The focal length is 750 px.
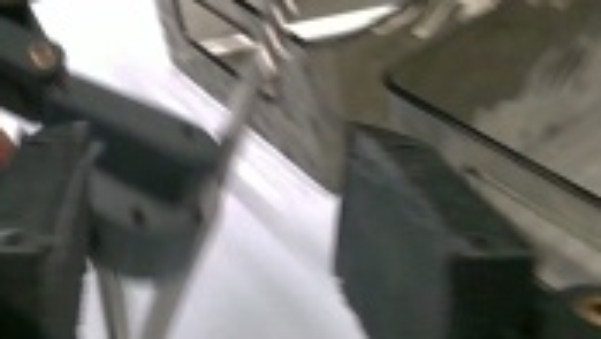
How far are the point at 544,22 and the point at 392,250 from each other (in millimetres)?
231

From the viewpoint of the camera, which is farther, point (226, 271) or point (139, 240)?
point (226, 271)

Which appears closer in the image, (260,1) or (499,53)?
(499,53)

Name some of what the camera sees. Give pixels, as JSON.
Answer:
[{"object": "serrated knife", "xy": [274, 22]}]

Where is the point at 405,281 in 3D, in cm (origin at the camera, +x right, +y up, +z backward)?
(1.0, -1.1, -8.0)

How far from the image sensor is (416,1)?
281 mm

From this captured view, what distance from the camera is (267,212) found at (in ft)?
1.047

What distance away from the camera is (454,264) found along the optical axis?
0.230 ft

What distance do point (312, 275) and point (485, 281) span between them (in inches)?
8.79

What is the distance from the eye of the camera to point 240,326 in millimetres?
279

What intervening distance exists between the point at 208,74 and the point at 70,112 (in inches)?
8.52

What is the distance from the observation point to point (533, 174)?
208 mm

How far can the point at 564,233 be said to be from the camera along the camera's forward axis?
0.705 ft

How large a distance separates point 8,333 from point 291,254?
23.7 centimetres

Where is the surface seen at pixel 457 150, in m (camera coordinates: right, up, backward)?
(0.043, 0.006, -0.230)

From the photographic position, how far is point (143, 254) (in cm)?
14.6

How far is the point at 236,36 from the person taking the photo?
31.8 cm

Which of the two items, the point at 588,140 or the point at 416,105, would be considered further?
the point at 588,140
